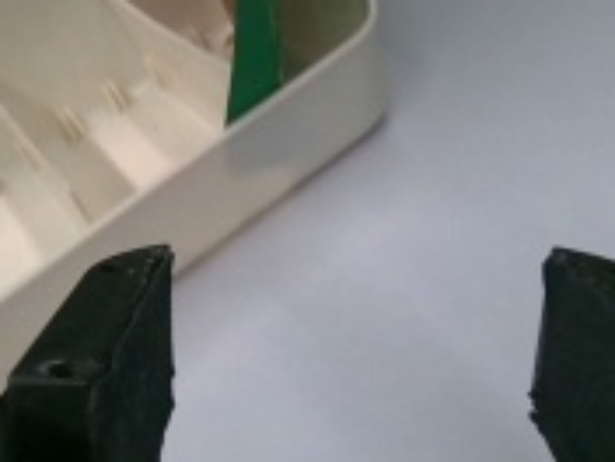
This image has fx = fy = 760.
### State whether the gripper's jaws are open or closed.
open

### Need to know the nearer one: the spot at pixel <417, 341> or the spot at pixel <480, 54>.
spot at pixel <417, 341>

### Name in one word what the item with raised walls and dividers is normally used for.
storage

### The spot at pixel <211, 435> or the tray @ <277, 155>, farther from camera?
tray @ <277, 155>

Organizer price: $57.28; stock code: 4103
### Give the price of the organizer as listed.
$57.28

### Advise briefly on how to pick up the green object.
Grip its exposed upper part gently

